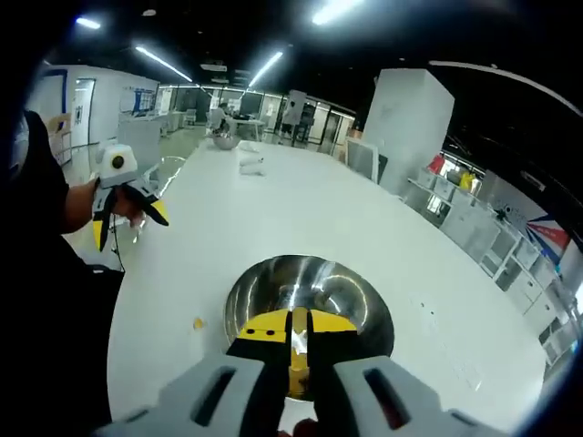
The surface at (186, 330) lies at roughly 20.0 cm from the camera.
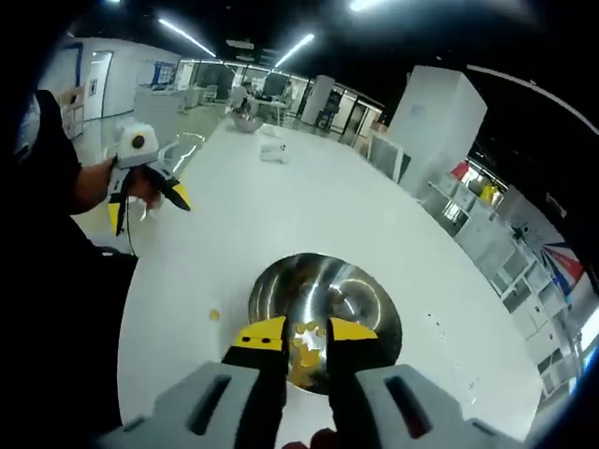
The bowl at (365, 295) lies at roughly 26.2 cm from the camera.
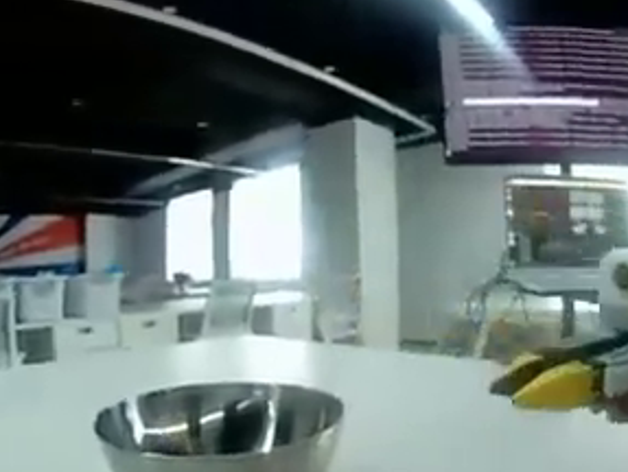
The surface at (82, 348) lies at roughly 226.8 cm from the camera.
